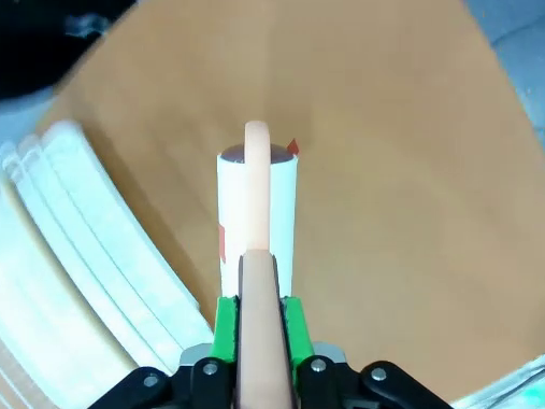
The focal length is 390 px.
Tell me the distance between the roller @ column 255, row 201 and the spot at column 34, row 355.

67.4 centimetres

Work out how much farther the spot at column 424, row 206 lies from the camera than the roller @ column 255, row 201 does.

19.1 centimetres

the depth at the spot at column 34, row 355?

59.7 centimetres

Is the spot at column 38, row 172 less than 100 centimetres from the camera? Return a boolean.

true

